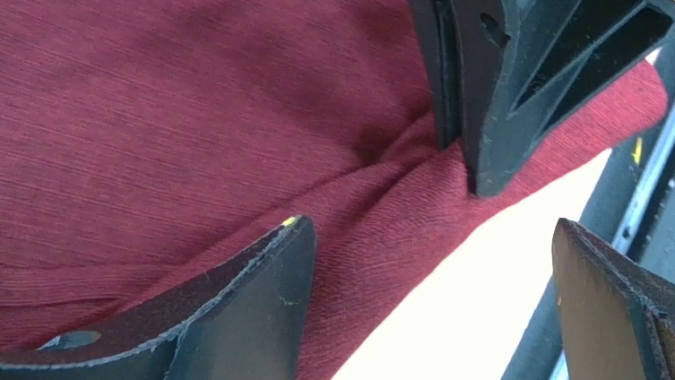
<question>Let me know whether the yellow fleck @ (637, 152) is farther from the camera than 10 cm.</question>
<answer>Yes</answer>
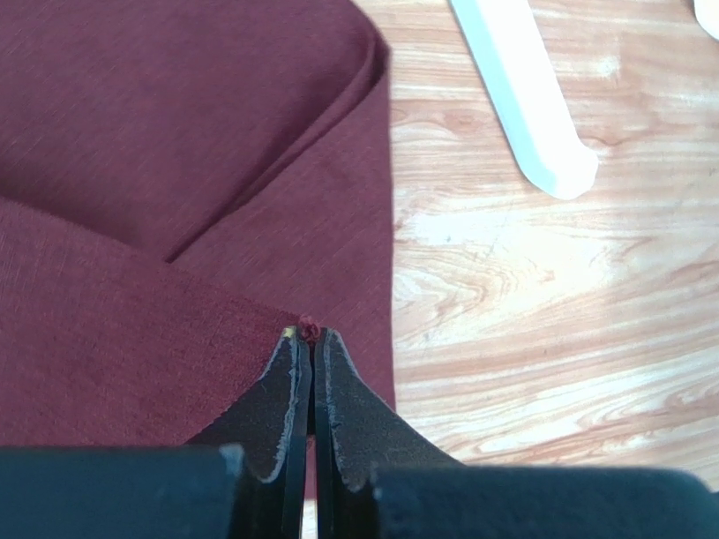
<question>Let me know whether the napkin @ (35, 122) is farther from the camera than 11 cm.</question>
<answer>Yes</answer>
